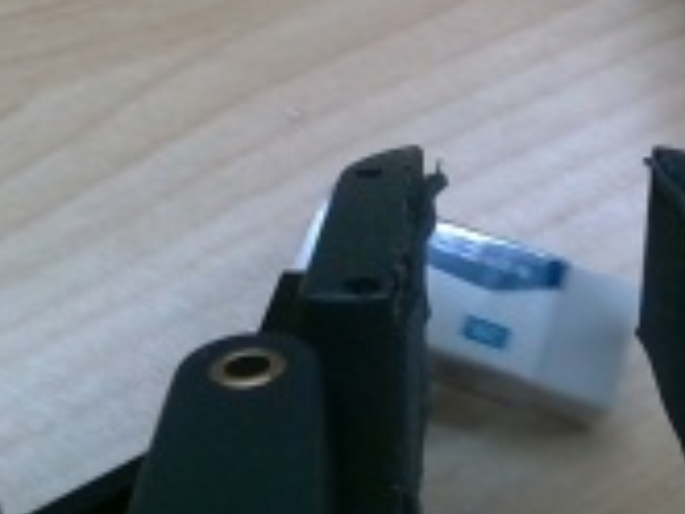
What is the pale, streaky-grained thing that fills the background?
It is a light wooden or wood-look surface, probably a tabletop.
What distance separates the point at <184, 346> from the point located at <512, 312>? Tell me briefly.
I'd say 4.4cm.
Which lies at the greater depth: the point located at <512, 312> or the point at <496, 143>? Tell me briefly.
The farther one is the point at <496, 143>.
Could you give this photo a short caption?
Black gripper over a white and blue block
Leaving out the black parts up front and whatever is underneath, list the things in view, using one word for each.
Block
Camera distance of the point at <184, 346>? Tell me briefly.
Somewhere near 12.4cm.
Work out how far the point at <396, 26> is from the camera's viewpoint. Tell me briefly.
The point at <396, 26> sits about 14.9cm away.
